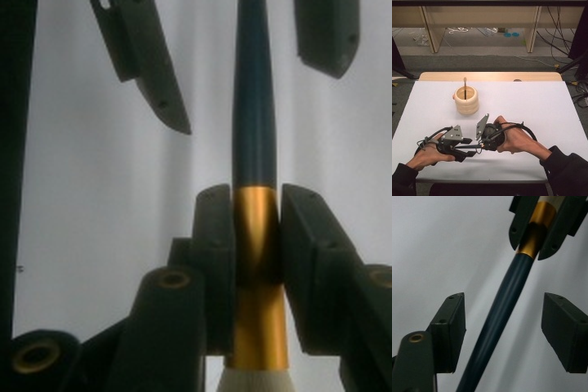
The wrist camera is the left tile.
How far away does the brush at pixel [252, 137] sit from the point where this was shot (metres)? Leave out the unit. 0.091
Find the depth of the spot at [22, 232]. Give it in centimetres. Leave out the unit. 17.9
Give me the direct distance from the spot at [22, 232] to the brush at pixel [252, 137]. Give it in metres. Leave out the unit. 0.130
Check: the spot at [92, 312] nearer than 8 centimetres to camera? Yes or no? No.
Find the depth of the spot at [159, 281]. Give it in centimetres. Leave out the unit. 6.3
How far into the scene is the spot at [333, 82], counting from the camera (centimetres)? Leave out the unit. 19.2
